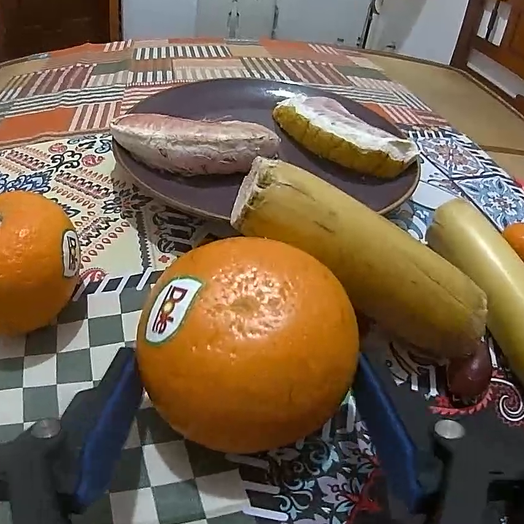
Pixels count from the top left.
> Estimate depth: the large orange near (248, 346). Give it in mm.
89
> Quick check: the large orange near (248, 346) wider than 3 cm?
yes
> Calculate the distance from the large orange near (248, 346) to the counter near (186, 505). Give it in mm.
64
